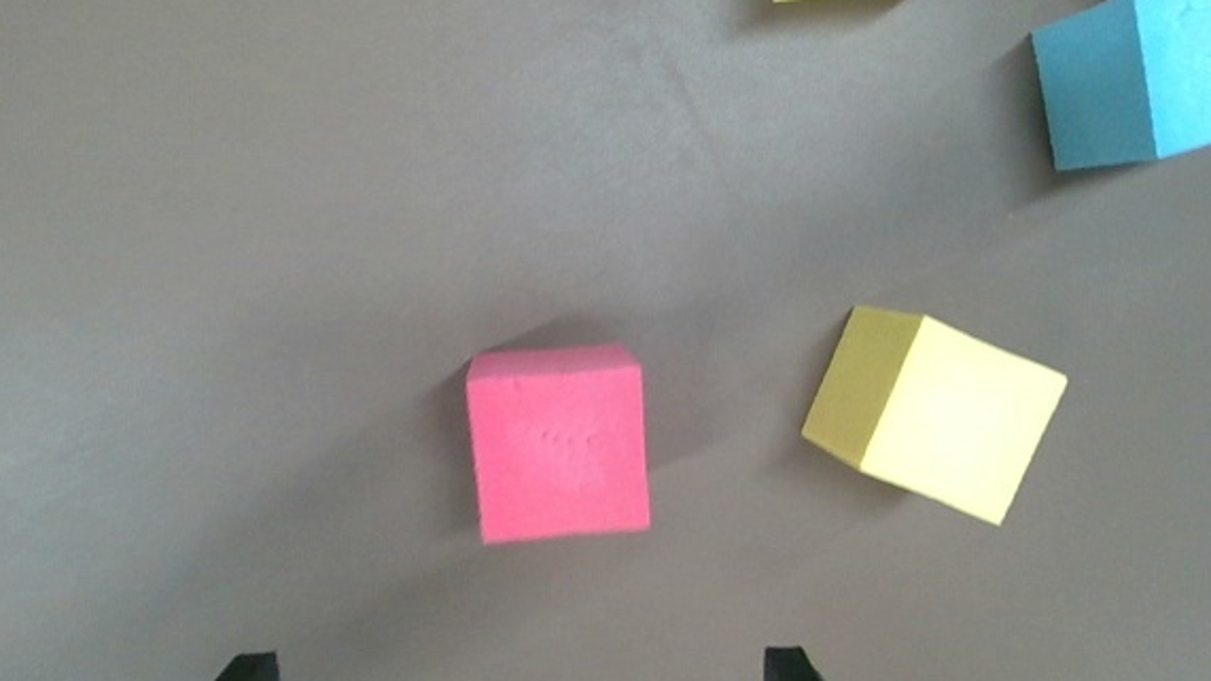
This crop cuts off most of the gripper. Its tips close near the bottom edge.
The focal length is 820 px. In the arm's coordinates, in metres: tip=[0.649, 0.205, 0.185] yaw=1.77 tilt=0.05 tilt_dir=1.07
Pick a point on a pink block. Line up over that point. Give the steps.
Pink block: pixel (556, 414)
Spot straight below the gripper: (530, 479)
Error right in the image ≈ 0.010 m
Error up in the image ≈ 0.023 m
Image right, in the arm's axes = (cos(yaw), sin(yaw)) = (cos(1.77), sin(1.77)) = (-0.198, 0.980)
Image up, in the arm's axes = (-sin(yaw), cos(yaw)) = (-0.980, -0.198)
Move = error right · image right + error up · image up = 0.010 · (-0.198, 0.980) + 0.023 · (-0.980, -0.198) = (-0.025, 0.005) m
Goal = tip + move = (0.649, 0.205) + (-0.025, 0.005) = (0.624, 0.210) m
Length of the move = √((-0.025)² + 0.005²) = 0.025 m
Lined up already (within 0.02 m)? 0.025 ≥ 0.02, so no
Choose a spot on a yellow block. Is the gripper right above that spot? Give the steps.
Yellow block: pixel (934, 410)
Spot straight below the gripper: (530, 479)
Error right in the image ≈ 0.148 m
Error up in the image ≈ 0.021 m
Image right, in the arm's axes = (cos(yaw), sin(yaw)) = (cos(1.77), sin(1.77)) = (-0.198, 0.980)
Image up, in the arm's axes = (-sin(yaw), cos(yaw)) = (-0.980, -0.198)
Move = error right · image right + error up · image up = 0.148 · (-0.198, 0.980) + 0.021 · (-0.980, -0.198) = (-0.050, 0.141) m
Goal = tip + move = (0.649, 0.205) + (-0.050, 0.141) = (0.599, 0.346) m
Length of the move = √((-0.050)² + 0.141²) = 0.150 m
Lined up (within 0.02 m)? 0.150 ≥ 0.02, so no
